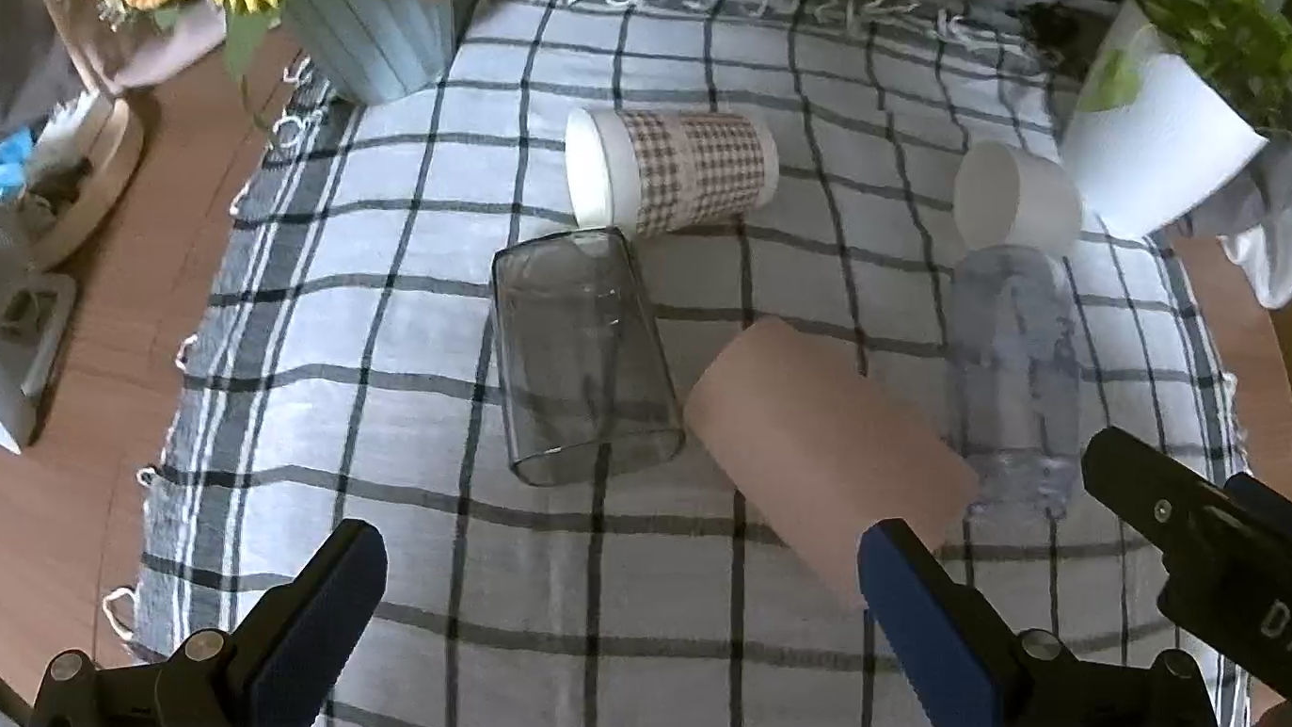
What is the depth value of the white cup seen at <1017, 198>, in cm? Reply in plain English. From the lens, the white cup seen at <1017, 198> is about 24.1 cm away.
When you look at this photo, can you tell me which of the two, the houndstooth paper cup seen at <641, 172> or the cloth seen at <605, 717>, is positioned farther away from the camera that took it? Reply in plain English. Between the cloth seen at <605, 717> and the houndstooth paper cup seen at <641, 172>, the one that lies farther from the camera is the houndstooth paper cup.
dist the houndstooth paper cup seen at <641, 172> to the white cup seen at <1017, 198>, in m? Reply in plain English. A string stretched from the houndstooth paper cup seen at <641, 172> to the white cup seen at <1017, 198> would measure 0.198 m.
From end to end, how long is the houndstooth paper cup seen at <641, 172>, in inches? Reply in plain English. A ruler laid along the houndstooth paper cup seen at <641, 172> would read about 4.2 in.
